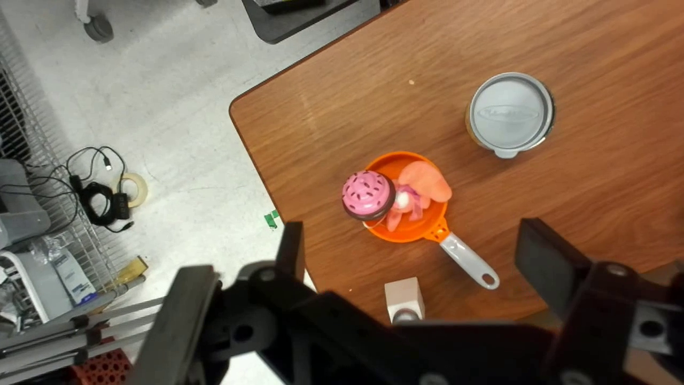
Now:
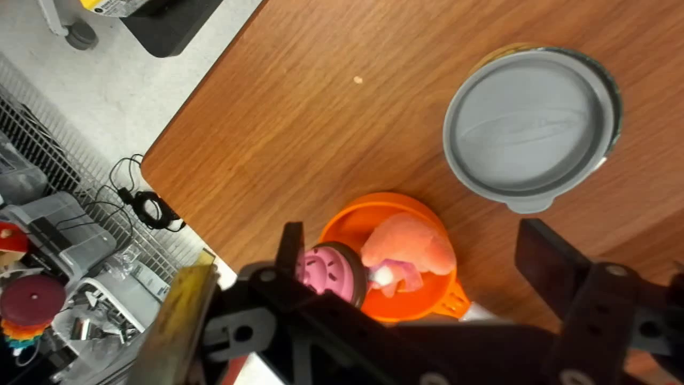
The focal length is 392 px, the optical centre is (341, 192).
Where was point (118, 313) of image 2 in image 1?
[25, 298]
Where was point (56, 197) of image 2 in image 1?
[4, 163]
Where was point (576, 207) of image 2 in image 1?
[520, 188]
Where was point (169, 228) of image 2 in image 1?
[109, 227]
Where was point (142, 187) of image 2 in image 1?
[98, 179]
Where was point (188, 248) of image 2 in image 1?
[121, 253]
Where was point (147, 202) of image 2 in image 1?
[97, 195]
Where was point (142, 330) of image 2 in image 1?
[45, 322]
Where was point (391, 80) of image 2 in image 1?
[432, 87]
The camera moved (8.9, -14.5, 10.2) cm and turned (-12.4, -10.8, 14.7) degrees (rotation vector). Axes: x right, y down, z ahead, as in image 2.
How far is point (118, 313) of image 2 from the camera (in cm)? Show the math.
Same point in image 1: (25, 298)
Lens distortion: small
Without the rotation = (25, 298) rotated by (12.4, 10.8, -14.7) degrees = (163, 260)
Disparity in y = 260 - 313 = -53 px
Pixels from centre = 260 - 192 = 68 px
Depth = (focal length * move down - pixels from centre * move ahead) / disparity = (392 * (-14.5) - 68 * 10.2) / (-53) = (-5684 - 693.6) / (-53) = -6377.6 / (-53) = 120.3 cm
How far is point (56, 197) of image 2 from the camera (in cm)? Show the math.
Same point in image 1: (4, 163)
Lens distortion: small
Without the rotation = (4, 163) rotated by (12.4, 10.8, -14.7) degrees = (104, 155)
Disparity in x = 104 - 56 = 48 px
Pixels from centre = 104 - 341 = -237 px
Depth = (focal length * move right - pixels from centre * move ahead) / disparity = (392 * 8.9 - (-237) * 10.2) / 48 = (3488.8 - (-2417.4)) / 48 = 5906.2 / 48 = 123.0 cm
